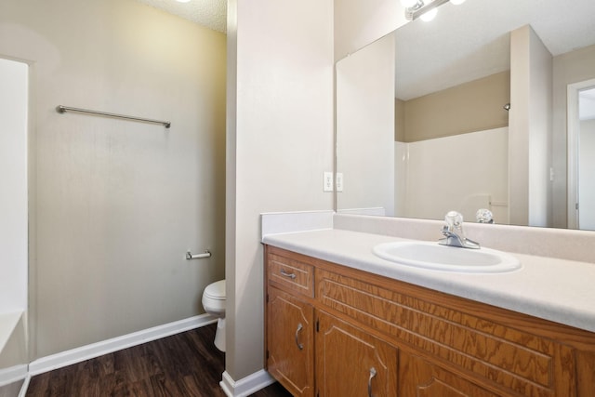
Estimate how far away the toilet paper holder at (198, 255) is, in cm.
217.6
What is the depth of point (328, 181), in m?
1.765
